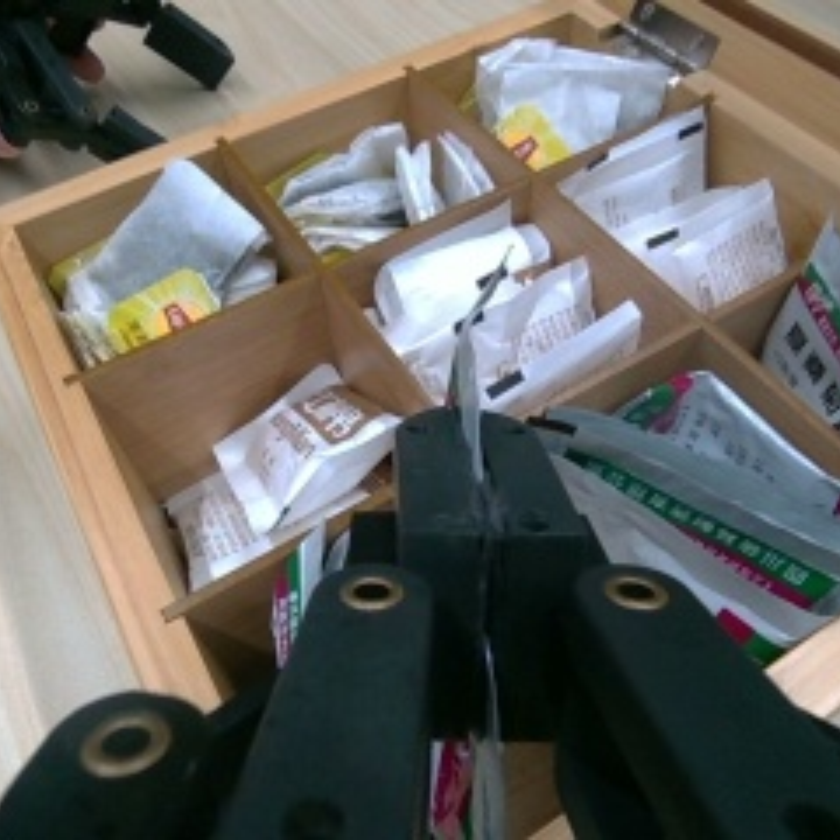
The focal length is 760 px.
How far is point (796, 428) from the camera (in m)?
0.169
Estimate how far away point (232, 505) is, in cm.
20.6
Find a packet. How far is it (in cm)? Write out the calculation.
Pixel: (295, 460)
Edge pixels: (242, 499), (367, 403)
Size in pixels = √((367 - 242)² + (499 - 403)²) = 158 px
True size ≈ 4.2 cm
Distance from the camera = focal length × true size / size in pixels = 760 × 4.2 / 158 = 20.2 cm
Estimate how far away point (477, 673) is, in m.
0.082
